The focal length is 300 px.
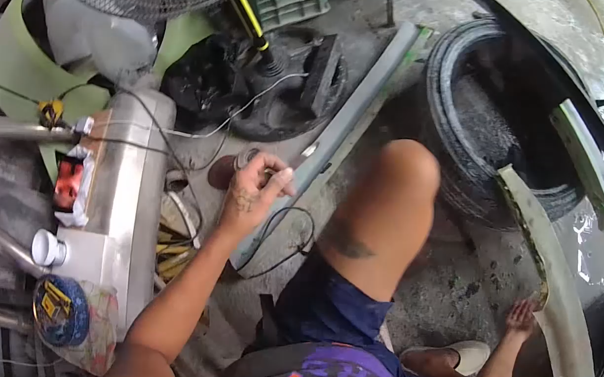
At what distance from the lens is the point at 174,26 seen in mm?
994

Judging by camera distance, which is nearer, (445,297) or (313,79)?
(445,297)

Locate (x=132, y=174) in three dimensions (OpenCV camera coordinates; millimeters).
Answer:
(-453, -28, 727)

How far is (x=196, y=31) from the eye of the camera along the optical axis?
1037 mm

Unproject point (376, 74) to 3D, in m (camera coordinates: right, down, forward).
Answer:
(0.241, -0.348, 0.878)

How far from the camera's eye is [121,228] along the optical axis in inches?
26.25

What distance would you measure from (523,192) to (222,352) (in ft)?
3.023

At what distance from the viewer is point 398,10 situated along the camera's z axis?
1.020 metres

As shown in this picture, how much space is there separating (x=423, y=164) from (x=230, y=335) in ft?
2.505

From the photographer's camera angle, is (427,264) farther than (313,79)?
No

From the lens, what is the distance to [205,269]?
0.391 meters

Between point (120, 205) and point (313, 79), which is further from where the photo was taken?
point (313, 79)

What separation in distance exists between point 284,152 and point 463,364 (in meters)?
0.827

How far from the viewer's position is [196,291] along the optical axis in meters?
0.393

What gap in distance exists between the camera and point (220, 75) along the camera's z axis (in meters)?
0.889

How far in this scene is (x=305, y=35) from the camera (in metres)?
1.035

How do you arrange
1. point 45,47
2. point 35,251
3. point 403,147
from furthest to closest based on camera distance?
point 45,47 > point 35,251 > point 403,147

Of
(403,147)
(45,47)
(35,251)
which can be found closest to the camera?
(403,147)

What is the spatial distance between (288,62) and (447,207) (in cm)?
68.5

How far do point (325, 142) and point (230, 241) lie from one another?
0.528 meters

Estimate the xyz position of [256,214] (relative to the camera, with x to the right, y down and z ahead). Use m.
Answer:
(-0.061, 0.036, 0.409)

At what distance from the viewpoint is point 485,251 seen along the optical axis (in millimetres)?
738

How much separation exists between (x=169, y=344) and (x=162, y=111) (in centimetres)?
68.8
